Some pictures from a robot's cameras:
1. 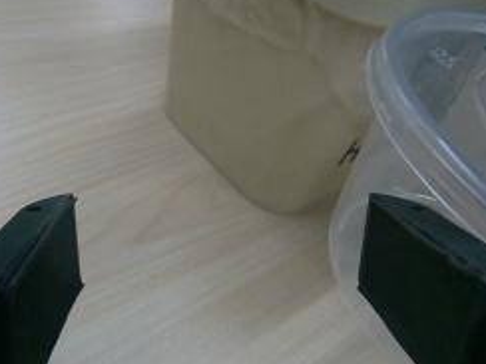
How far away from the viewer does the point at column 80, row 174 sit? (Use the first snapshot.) The camera is 267 millimetres from the point at column 80, row 174.
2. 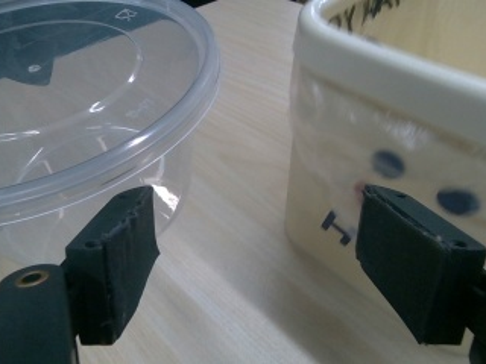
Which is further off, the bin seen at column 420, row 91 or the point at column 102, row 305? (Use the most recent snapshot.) I'd go with the bin seen at column 420, row 91.
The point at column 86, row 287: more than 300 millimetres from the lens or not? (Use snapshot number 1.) No.
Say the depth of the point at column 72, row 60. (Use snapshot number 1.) 354 millimetres from the camera.
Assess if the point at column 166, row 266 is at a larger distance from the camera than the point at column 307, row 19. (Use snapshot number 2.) Yes.
